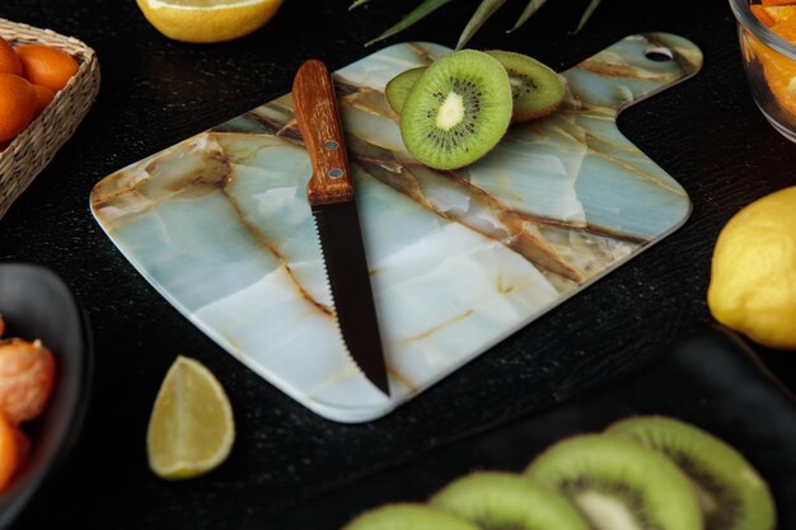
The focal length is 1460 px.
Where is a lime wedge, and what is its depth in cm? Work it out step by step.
Pixel: (190, 422)
Endpoints: (182, 478), (197, 361)
Apparent span = √((197 - 182)² + (478 - 361)²) = 118 px
True span ≈ 4.3 cm
Depth = focal length · true span / apparent span = 1460 · 4.3 / 118 = 53.2 cm
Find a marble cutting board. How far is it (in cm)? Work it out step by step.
Pixel: (411, 226)
Endpoints: (146, 277), (665, 176)
Apparent span = √((665 - 146)² + (277 - 176)²) = 529 px
True span ≈ 22.6 cm
Depth = focal length · true span / apparent span = 1460 · 22.6 / 529 = 62.4 cm
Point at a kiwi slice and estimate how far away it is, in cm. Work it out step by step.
Pixel: (457, 109)
Endpoints: (418, 160), (495, 59)
Apparent span = √((495 - 418)² + (160 - 59)²) = 127 px
True span ≈ 5.6 cm
Depth = focal length · true span / apparent span = 1460 · 5.6 / 127 = 64.4 cm
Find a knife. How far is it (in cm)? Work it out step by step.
Pixel: (338, 219)
Endpoints: (308, 61), (387, 394)
Apparent span = √((387 - 308)² + (394 - 61)²) = 342 px
True span ≈ 14.5 cm
Depth = focal length · true span / apparent span = 1460 · 14.5 / 342 = 61.9 cm
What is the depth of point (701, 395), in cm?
53.8
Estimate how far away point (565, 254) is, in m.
0.607
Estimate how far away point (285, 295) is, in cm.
59.1
